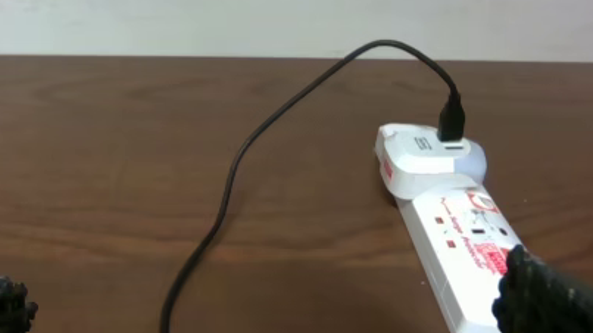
Q: The socket at column 451, row 233 left of the gripper?
A: No
Q: Tool tip moves 30 cm along its heading. Still short of the charger at column 451, row 118 afterwards?
A: No
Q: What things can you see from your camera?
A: Power strip, white charger, black cable, wooden table, gripper fingertips
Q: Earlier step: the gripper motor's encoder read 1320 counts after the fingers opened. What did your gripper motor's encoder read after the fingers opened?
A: 1320 counts
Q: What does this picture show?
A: It shows a black cable plugged into a white charger on a power strip, on a brown wooden table, with your gripper's fingertips at the edges.
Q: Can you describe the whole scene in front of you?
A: A white power strip with red markings lies on a brown wood-grain table, with a white charger plugged into its far end. A black cable is plugged into the charger and curves across the table to the left. Dark, textured gripper fingertips show at the lower left and lower right edges, and a pale surface is visible behind the table.
